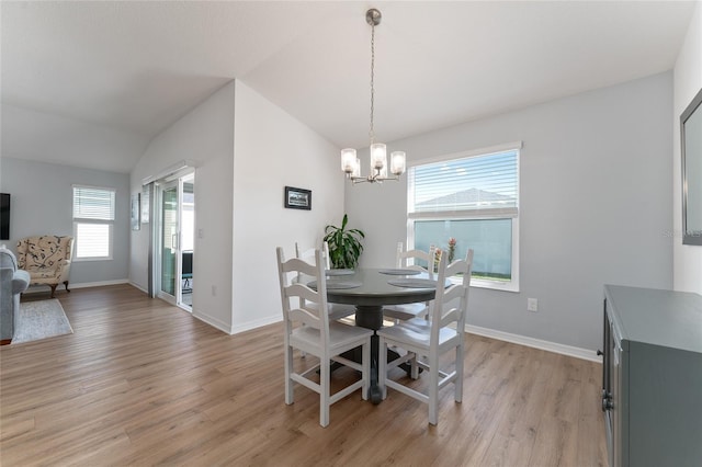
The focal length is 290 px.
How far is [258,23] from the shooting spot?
8.07ft

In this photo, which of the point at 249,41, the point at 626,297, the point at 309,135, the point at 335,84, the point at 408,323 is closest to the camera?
the point at 626,297

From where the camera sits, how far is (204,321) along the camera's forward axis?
3.63m

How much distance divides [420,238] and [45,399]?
12.1 feet

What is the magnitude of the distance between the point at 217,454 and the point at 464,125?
3.65 meters

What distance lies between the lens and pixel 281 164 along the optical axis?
3.75 m

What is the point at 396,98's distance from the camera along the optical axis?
10.4 ft

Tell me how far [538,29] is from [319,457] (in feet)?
10.2

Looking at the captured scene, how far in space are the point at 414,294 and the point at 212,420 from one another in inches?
56.3

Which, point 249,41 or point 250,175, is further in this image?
point 250,175

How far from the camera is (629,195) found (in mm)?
2434

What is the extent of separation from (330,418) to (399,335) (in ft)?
2.12

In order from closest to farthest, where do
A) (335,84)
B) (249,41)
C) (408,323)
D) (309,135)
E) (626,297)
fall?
(626,297) < (408,323) < (249,41) < (335,84) < (309,135)

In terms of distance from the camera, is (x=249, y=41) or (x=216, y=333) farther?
(x=216, y=333)

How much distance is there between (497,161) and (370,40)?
1825 mm

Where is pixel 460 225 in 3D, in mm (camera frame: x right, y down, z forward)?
(1319, -99, 3486)

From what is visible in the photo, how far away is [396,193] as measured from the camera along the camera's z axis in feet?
13.1

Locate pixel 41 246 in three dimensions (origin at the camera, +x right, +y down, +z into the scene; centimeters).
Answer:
(-547, 22, 509)

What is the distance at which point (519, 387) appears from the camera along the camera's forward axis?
2.11m

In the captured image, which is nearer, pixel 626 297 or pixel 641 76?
pixel 626 297

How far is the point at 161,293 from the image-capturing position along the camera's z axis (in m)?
4.86

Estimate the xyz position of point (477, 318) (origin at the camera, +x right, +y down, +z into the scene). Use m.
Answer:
(1.43, 0.96, 3.25)

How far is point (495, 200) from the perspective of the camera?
319 cm
